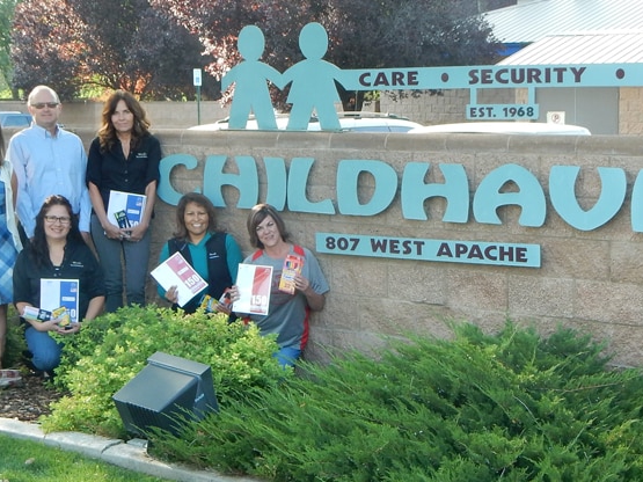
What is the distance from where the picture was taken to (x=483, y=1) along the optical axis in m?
39.8

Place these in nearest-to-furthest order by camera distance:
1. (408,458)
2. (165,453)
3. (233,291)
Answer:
(408,458)
(165,453)
(233,291)

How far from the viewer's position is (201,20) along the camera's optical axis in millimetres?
23150

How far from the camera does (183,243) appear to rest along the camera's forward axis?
7.01 metres

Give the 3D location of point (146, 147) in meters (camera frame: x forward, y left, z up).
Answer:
(7.30, 1.05, 0.57)

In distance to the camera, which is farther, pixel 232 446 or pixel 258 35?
pixel 258 35

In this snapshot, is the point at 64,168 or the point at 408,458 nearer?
the point at 408,458

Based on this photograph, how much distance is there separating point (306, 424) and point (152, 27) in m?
27.0

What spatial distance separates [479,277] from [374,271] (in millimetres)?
680

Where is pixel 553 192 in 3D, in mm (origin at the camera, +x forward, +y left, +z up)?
(5793, -1157, 241)

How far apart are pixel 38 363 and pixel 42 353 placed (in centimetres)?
8

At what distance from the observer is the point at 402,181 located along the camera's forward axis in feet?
20.9

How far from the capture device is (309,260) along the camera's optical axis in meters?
6.67

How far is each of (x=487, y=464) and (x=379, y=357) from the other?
84.6 inches

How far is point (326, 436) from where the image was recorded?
487 cm

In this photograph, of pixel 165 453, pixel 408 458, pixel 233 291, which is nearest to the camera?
pixel 408 458

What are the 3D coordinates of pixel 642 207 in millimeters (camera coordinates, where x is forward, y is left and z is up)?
(5481, -1530, 158)

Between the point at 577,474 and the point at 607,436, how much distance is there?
37 cm

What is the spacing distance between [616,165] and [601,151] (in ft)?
0.34

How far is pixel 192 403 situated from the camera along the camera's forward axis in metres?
5.50

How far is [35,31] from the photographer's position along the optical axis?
35.2m

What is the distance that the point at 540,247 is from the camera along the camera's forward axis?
5.89m
